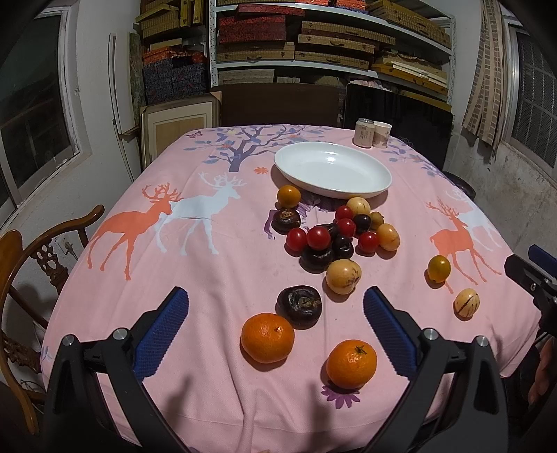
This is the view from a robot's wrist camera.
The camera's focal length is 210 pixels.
In a y-up frame laid over the photo, is the y component of the offset vector from the drink can at pixel <364, 132> toward the dark persimmon at pixel <299, 305> negative or positive?
Negative
Which way, left or right, should the robot turn its wrist to bring the drink can at pixel <364, 132> to the middle of the picture?
Right
Suppose two copies of the paper cup at pixel <382, 134> slid sideways at the same speed in opposite directions. Which way, left or right, is the one that exits the photo last going?
Left
Which would a tape measure from the camera show a bigger reading for, the dark persimmon at pixel <299, 305> or the paper cup at pixel <382, 134>?
The paper cup
